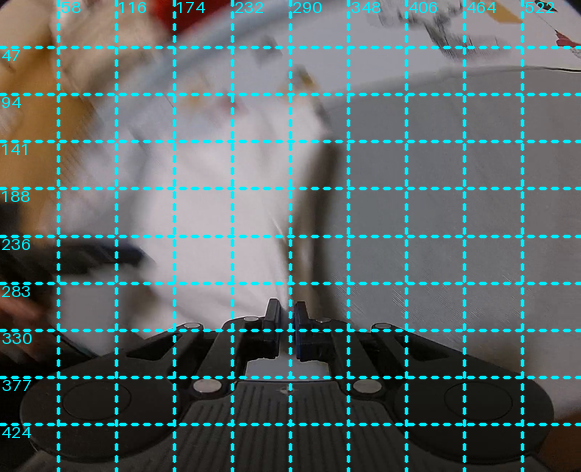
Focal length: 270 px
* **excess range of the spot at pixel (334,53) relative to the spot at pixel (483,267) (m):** 0.17
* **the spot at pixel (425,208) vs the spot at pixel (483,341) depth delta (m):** 0.06
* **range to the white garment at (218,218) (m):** 0.20
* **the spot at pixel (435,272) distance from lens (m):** 0.20
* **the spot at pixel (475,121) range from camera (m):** 0.22
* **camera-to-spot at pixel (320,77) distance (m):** 0.34
